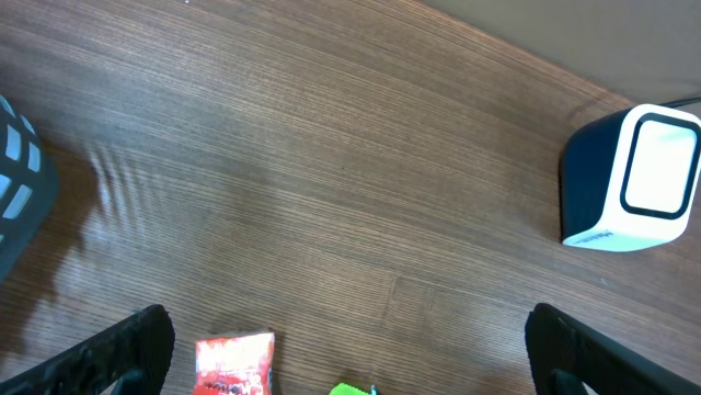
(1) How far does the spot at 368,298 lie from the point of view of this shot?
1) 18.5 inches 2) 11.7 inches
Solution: 2
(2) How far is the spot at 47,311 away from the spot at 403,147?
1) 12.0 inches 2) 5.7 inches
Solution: 1
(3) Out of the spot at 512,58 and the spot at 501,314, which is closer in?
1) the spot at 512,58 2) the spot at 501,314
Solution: 2
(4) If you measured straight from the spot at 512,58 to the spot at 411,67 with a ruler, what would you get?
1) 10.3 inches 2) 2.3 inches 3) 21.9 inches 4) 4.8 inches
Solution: 4
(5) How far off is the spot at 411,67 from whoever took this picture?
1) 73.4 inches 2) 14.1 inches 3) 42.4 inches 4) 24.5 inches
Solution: 2
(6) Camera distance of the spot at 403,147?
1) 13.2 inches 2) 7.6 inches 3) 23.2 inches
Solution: 1
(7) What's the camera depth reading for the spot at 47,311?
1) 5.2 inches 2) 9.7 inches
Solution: 2
